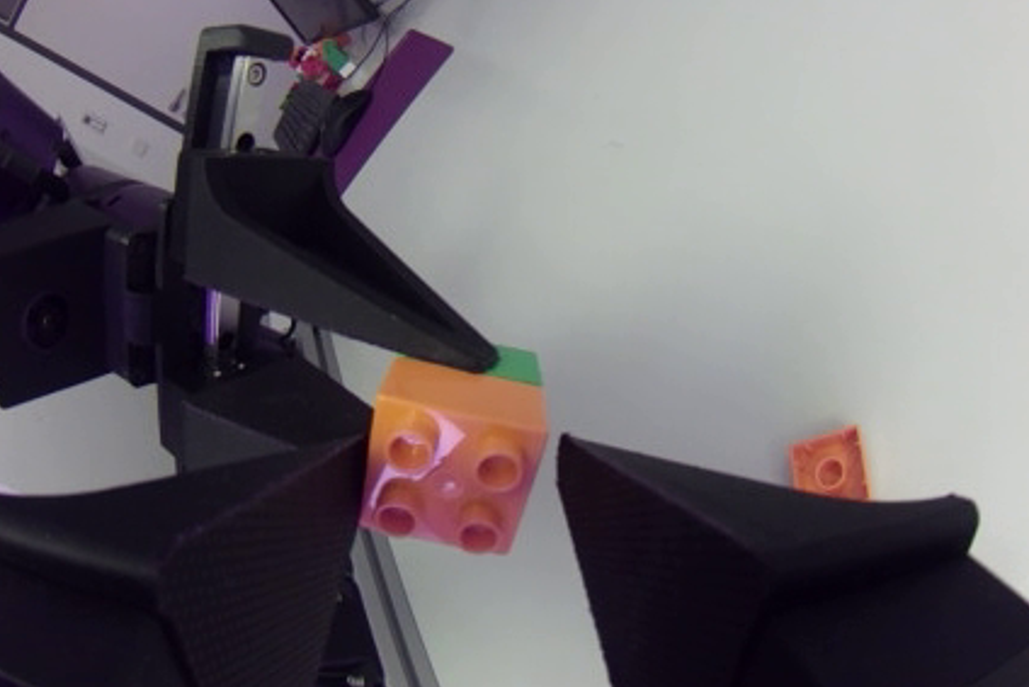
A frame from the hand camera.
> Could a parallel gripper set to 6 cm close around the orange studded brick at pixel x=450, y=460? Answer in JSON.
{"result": true}
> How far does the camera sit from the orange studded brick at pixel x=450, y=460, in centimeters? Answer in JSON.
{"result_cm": 9.7}
